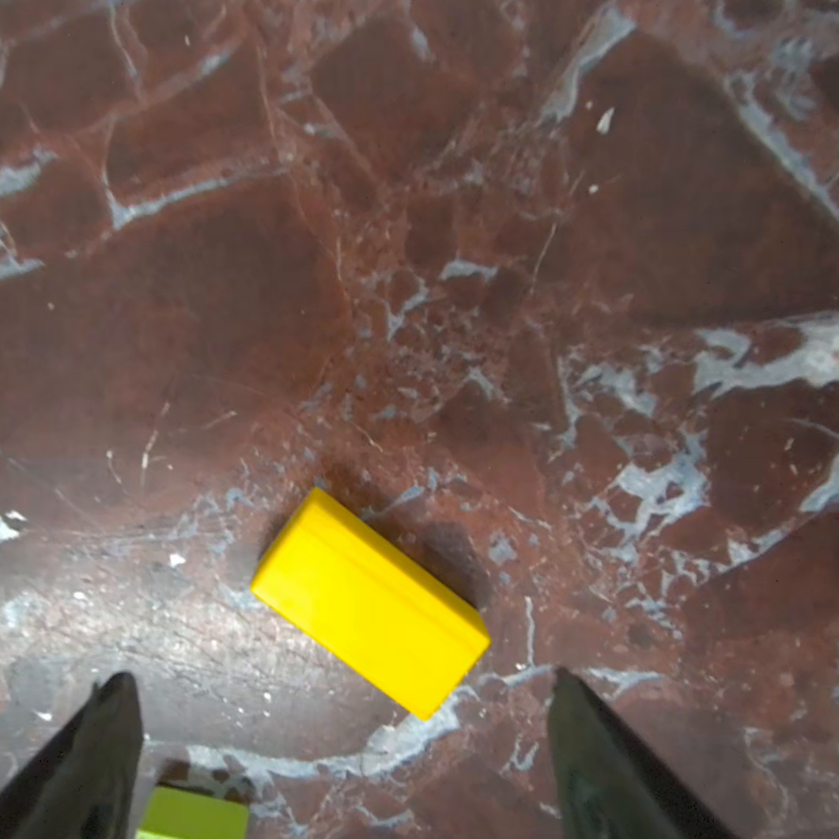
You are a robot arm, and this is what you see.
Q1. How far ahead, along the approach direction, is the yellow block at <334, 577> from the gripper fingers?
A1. Around 4.2 cm to go.

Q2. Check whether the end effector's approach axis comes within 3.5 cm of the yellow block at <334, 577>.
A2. Yes

